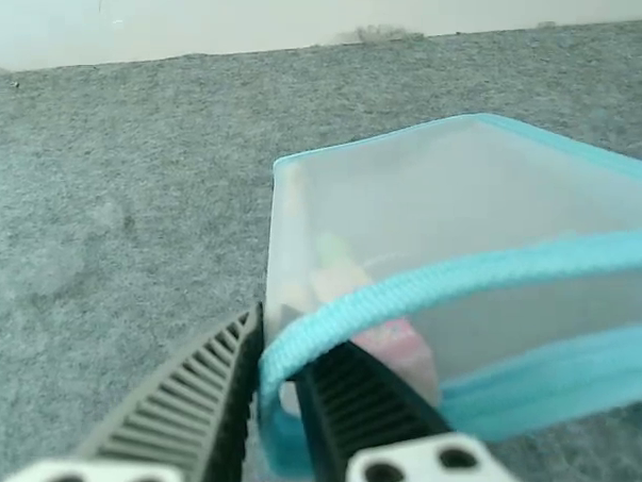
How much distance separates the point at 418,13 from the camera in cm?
36.9

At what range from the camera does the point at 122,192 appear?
27.2 centimetres

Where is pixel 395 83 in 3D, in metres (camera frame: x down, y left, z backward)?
(-0.104, -0.049, -0.316)

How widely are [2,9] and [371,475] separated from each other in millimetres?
442

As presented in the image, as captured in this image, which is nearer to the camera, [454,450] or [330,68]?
[454,450]

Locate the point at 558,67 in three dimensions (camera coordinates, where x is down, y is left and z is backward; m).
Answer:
(-0.111, -0.152, -0.309)

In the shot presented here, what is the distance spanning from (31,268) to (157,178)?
8.0 cm

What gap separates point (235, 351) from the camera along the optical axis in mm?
107

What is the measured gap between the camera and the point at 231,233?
24.7 centimetres

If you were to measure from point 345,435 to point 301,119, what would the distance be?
9.57 inches

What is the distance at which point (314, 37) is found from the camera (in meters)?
0.375

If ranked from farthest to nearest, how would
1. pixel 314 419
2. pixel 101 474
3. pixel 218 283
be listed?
pixel 218 283 > pixel 314 419 > pixel 101 474

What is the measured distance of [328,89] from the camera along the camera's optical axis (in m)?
0.318

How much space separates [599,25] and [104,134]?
13.64 inches

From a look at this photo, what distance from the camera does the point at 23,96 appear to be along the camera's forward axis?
343mm

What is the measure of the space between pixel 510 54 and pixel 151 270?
26.7 centimetres

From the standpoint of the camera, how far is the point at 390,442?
0.268 feet

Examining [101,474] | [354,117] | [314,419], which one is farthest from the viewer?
[354,117]

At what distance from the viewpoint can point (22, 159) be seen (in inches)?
11.67

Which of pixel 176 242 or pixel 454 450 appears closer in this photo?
pixel 454 450

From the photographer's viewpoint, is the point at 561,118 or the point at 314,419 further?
the point at 561,118

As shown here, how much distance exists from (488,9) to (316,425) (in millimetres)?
374

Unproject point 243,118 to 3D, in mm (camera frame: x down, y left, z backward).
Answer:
(-78, 50, -306)
